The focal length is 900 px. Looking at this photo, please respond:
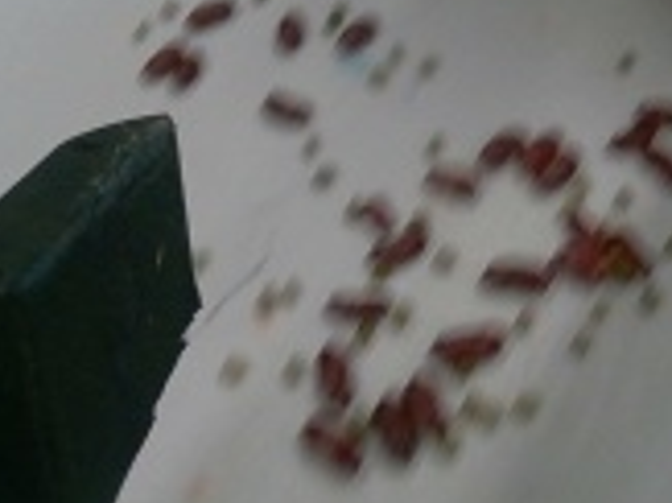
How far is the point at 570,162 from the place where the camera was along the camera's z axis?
23.7cm

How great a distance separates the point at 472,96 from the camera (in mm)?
261

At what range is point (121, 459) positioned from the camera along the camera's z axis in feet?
0.311

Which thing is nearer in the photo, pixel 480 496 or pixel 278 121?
pixel 480 496

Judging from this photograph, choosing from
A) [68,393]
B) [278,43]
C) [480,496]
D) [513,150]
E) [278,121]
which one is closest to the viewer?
[68,393]

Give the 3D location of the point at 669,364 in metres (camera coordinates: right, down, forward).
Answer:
(0.076, 0.026, 0.196)

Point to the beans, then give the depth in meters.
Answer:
(467,348), 0.207 meters

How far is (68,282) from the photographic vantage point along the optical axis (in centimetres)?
8.4

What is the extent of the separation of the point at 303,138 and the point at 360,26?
52mm

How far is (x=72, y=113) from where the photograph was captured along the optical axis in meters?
0.285

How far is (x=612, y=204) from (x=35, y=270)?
0.582 feet

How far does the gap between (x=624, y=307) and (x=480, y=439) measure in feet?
0.158

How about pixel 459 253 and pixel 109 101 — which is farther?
pixel 109 101

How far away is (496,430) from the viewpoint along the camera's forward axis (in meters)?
0.194

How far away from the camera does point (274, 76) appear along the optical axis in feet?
0.923

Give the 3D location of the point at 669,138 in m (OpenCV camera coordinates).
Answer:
(0.092, -0.031, 0.238)

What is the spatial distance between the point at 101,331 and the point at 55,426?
0.011 m

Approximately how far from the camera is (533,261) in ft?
0.720
